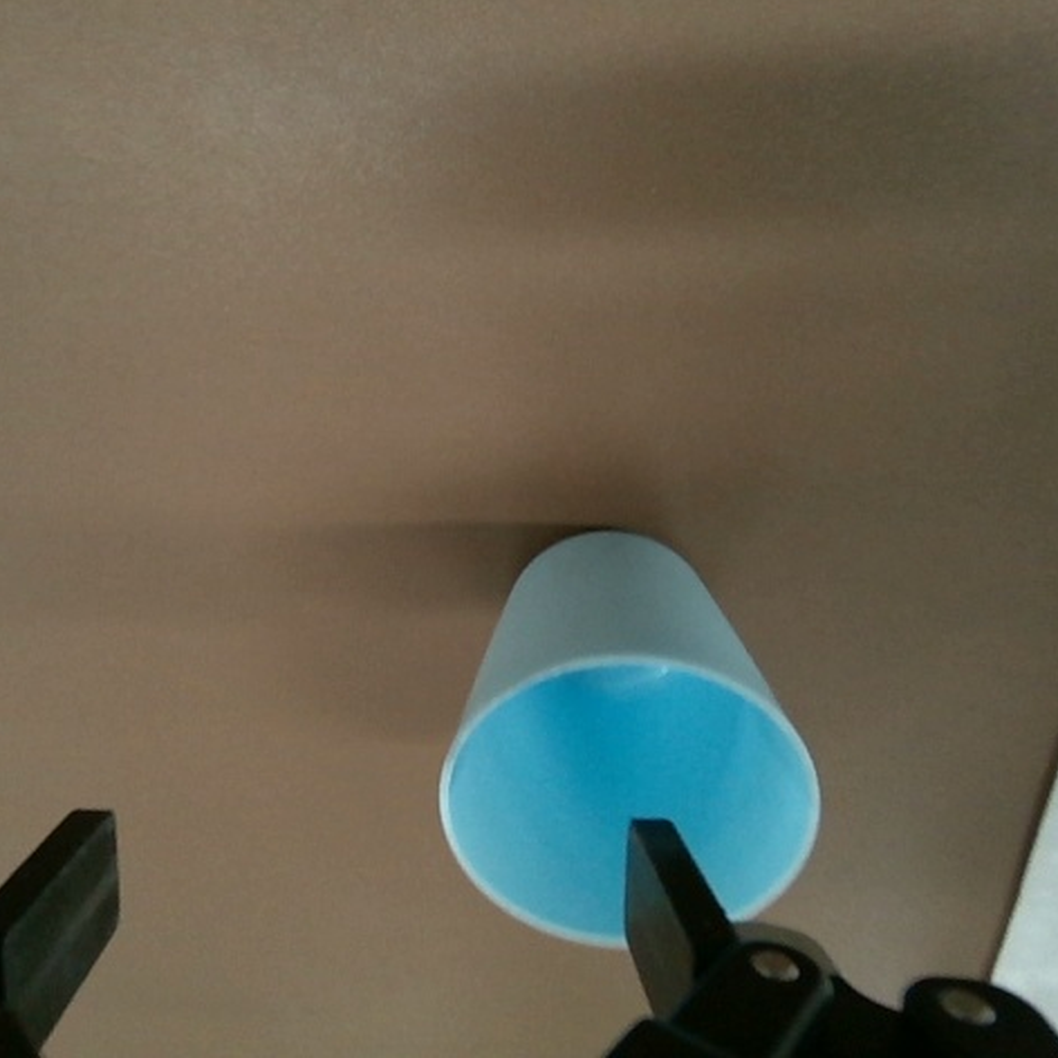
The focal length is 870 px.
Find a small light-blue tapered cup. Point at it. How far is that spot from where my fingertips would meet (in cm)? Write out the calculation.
Where the fingertips would meet: pixel (373, 858), depth ≈ 16.4 cm
Small light-blue tapered cup: pixel (617, 709), depth ≈ 25.8 cm
Ahead = object depth − fingertip depth = 25.8 − 16.4 = 9.4 cm
Right of the fingertips ≈ 6.6 cm
Down from the fingertips ≈ -0.9 cm
Total distance = √(ahead² + right² + down²) = √(9.4² + 6.6² + (-0.9)²) = 11.5 cm
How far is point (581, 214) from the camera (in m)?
0.212
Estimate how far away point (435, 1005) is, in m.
0.332
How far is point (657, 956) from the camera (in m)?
0.129
